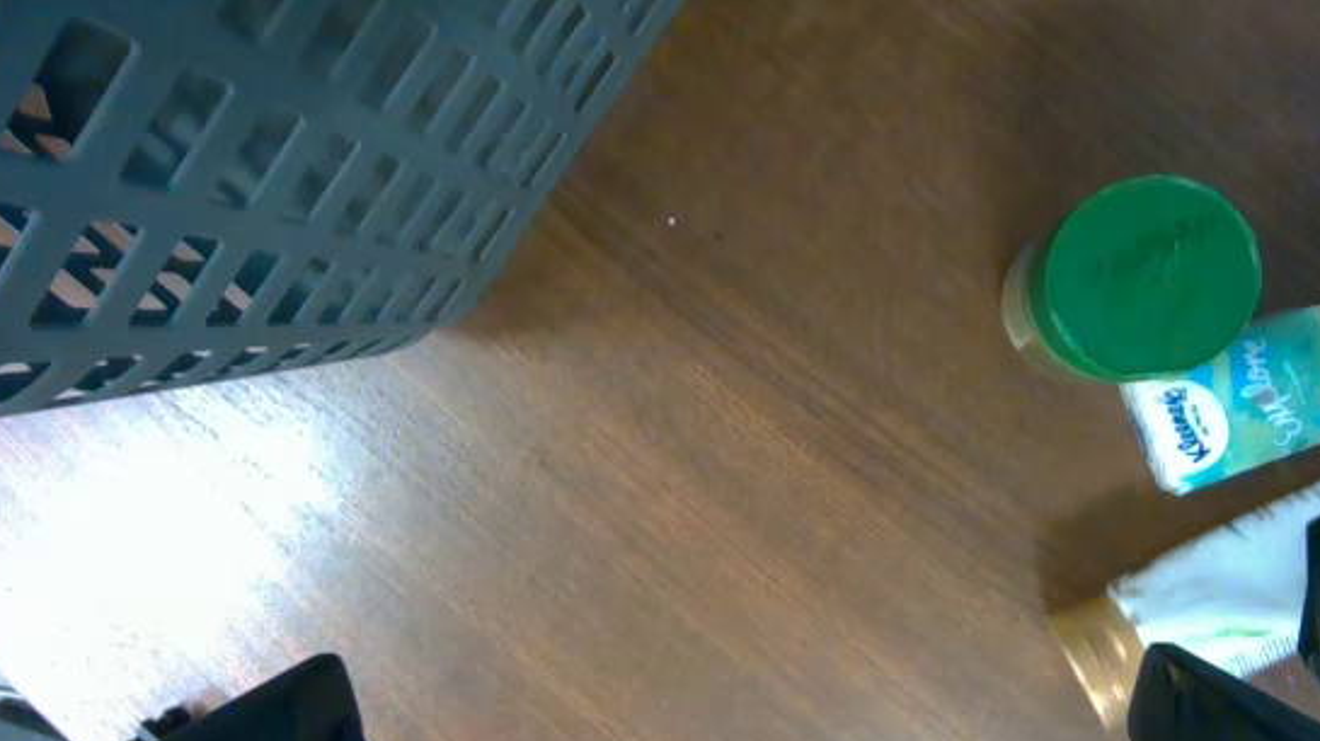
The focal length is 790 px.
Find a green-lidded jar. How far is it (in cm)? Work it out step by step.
Pixel: (1132, 291)
Opposite edges: (1073, 213), (1198, 365)
Size in pixels = sqrt((1198 - 1073)^2 + (365 - 213)^2) = 197 px
True size: about 6.3 cm
Depth = focal length * true size / size in pixels = 790 * 6.3 / 197 = 25.3 cm
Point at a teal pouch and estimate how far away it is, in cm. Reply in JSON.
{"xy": [1267, 403], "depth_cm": 29.8}
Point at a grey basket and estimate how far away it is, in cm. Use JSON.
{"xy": [272, 158], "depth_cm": 18.7}
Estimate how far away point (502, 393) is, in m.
0.377
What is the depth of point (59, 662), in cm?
42.1
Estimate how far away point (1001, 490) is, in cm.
34.4
